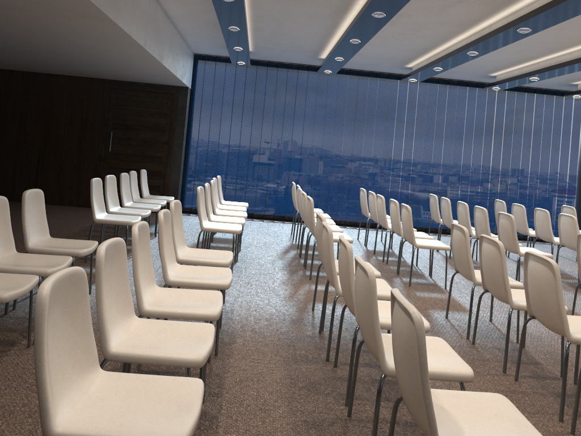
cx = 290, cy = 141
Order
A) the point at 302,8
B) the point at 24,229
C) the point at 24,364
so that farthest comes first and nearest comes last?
the point at 302,8 > the point at 24,229 > the point at 24,364

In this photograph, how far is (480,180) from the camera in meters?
10.1

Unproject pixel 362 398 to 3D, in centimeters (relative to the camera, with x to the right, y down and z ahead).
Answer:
(42, 150, 289)

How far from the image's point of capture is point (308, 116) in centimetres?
993

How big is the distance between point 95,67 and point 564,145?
9.16m

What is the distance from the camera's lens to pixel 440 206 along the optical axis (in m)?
10.1

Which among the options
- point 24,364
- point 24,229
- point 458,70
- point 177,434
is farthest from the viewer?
point 458,70

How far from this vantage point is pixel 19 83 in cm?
935

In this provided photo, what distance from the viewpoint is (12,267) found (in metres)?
3.28

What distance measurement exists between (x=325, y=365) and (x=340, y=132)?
22.7ft

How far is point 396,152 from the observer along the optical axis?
10.0 m

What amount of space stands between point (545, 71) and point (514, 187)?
3.46m

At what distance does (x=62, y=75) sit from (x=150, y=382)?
8681 millimetres

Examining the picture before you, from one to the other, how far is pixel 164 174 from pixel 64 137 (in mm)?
1980

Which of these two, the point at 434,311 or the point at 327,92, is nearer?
the point at 434,311

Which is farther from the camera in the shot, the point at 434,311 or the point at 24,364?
the point at 434,311

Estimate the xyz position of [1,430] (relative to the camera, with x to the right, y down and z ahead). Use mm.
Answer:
(-1327, 1328, 2282)

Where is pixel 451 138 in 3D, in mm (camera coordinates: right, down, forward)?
(3273, -48, 10117)

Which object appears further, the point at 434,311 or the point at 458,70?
the point at 458,70

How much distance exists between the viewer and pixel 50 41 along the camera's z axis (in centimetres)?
601

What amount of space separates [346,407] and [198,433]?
85cm

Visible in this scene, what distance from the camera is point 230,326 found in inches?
152

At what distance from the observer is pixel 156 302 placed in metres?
2.87
